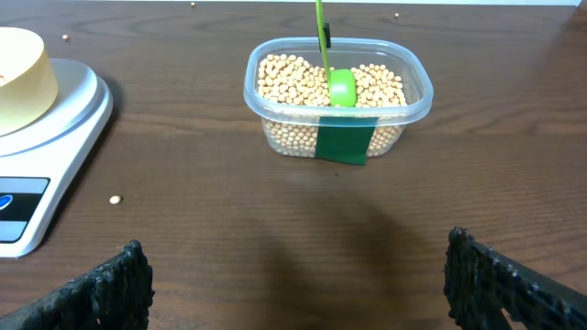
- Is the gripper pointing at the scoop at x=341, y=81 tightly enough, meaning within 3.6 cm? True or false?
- False
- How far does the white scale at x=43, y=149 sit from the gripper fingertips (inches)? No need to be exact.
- ~11 in
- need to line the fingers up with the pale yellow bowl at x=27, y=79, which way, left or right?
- Left
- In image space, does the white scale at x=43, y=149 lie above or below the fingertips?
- Above
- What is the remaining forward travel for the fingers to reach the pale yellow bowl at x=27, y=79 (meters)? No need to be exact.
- ~0.17 m
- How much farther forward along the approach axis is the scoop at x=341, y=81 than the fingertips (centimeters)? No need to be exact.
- ~22 cm
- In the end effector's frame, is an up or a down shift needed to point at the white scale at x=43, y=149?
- Down
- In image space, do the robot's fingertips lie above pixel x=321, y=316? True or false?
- True
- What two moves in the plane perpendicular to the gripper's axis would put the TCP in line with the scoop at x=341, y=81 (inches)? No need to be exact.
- Right by 2 in and up by 1 in
